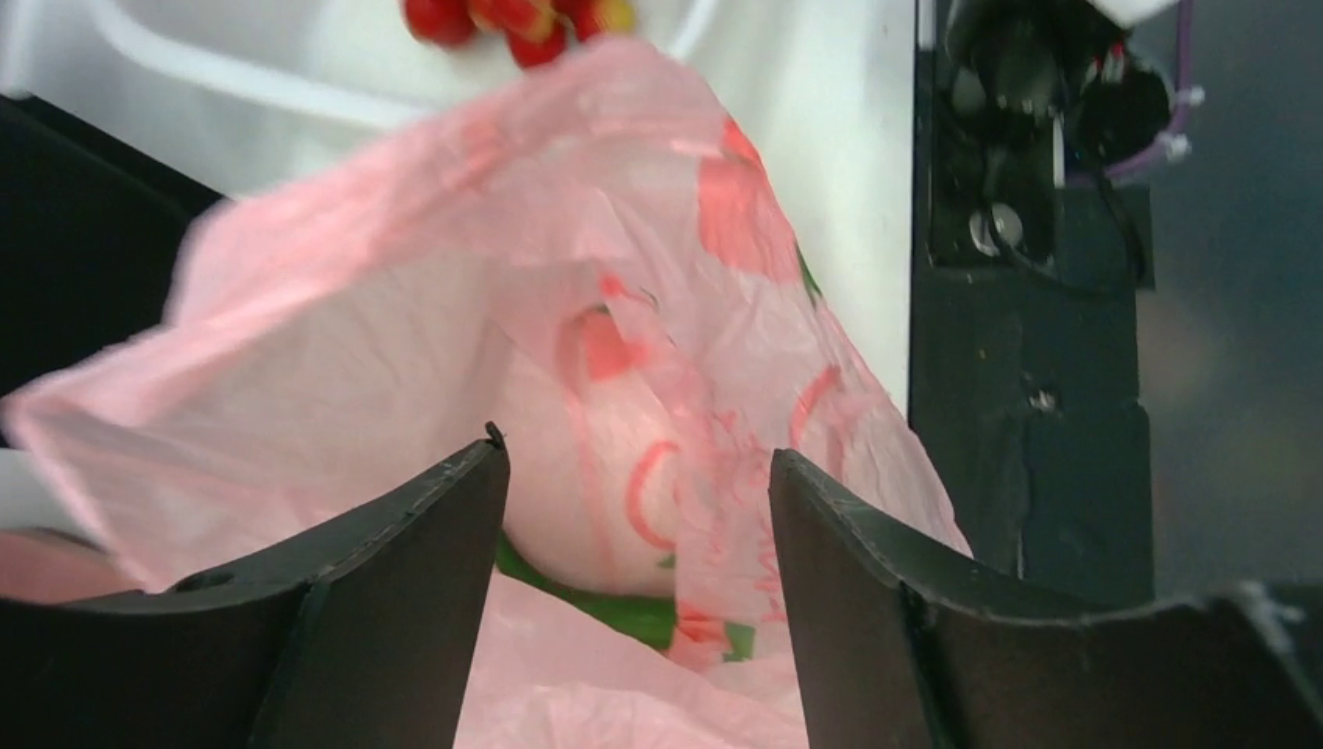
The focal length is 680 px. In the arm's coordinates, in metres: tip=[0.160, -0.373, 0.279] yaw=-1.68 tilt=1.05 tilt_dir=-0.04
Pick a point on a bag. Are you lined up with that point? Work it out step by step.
Bag: at (535, 311)
Going straight down, the gripper lands at: (705, 482)
Error right in the picture ≈ -0.101 m
Error up in the picture ≈ 0.101 m
Picture right, in the arm's axes = (cos(yaw), sin(yaw)) = (cos(-1.68), sin(-1.68)) = (-0.109, -0.994)
Picture up, in the arm's axes = (-sin(yaw), cos(yaw)) = (0.994, -0.109)
Move = error right × picture right + error up × picture up = -0.101 × (-0.109, -0.994) + 0.101 × (0.994, -0.109) = (0.111, 0.089) m
New position = tip + move = (0.160, -0.373) + (0.111, 0.089) = (0.271, -0.284) m
Length of the move = √(0.111² + 0.089²) = 0.142 m
Lined up (within 0.02 m)? 0.142 ≥ 0.02, so no
